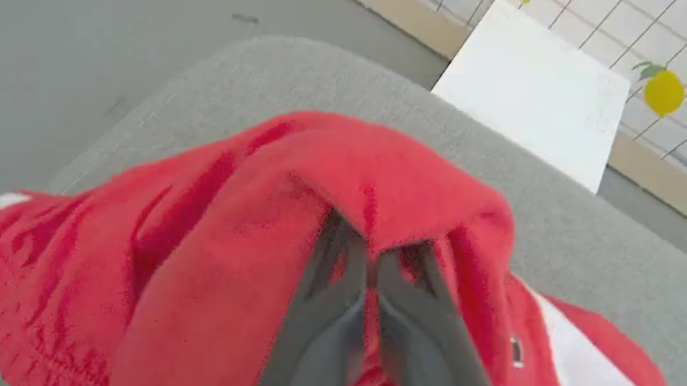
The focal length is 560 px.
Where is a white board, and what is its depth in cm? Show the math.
Location: (537, 90)
Edges: (465, 44), (614, 136)
Size in pixels = √((614 − 465)² + (136 − 44)²) = 175 px
True size ≈ 21.5 cm
Depth = focal length × true size ÷ size in pixels = 560 × 21.5 ÷ 175 = 68.8 cm
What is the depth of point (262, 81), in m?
0.32
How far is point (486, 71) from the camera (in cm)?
68.2
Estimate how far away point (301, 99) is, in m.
0.32
